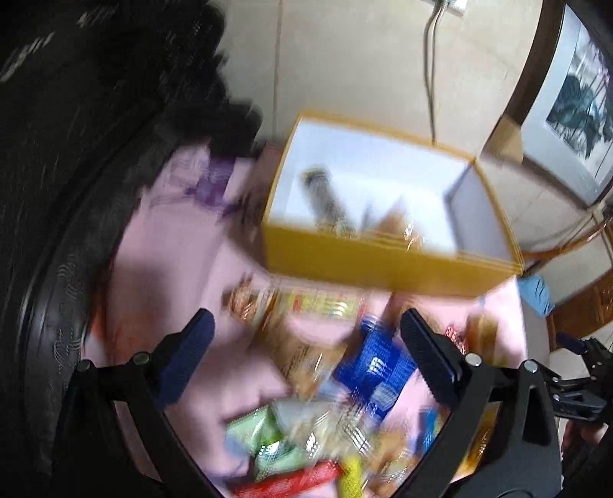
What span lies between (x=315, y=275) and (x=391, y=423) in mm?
213

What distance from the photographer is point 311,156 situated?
392 mm

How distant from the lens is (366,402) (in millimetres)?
208

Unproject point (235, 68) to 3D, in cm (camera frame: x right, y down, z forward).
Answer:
(-13.0, -32.6, 33.2)

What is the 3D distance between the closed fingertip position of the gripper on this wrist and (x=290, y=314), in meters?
0.157

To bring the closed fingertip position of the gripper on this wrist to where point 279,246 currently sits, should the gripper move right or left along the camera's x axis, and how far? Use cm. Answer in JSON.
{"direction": "left", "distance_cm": 2.6}

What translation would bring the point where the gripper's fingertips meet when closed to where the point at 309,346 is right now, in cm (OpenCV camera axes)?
(0.4, 7.2, 9.9)

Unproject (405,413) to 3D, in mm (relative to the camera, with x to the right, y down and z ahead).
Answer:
(123, 210, 216)

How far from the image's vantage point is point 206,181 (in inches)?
15.08

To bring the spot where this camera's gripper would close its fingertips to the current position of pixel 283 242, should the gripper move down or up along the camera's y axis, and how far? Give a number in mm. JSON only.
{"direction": "up", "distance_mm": 37}

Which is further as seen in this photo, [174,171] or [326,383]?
[174,171]

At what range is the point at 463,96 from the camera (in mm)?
311

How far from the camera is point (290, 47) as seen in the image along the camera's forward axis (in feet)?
0.977

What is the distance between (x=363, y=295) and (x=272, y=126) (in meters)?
0.376

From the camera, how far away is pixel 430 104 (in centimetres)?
34.9

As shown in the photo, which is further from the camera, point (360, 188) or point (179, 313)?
point (360, 188)

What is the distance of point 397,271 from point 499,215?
0.662 feet

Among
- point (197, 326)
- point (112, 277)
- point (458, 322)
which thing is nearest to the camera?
point (197, 326)

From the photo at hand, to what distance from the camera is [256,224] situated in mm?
343

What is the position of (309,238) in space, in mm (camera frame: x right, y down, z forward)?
(3, -5, 212)

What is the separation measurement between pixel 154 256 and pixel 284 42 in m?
0.406

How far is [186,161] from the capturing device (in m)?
0.401

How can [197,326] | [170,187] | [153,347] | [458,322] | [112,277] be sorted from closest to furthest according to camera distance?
1. [197,326]
2. [153,347]
3. [112,277]
4. [458,322]
5. [170,187]

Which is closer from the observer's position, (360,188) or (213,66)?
(213,66)

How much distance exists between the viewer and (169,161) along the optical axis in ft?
1.281

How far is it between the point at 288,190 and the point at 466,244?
0.319 meters

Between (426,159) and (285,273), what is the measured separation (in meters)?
0.303
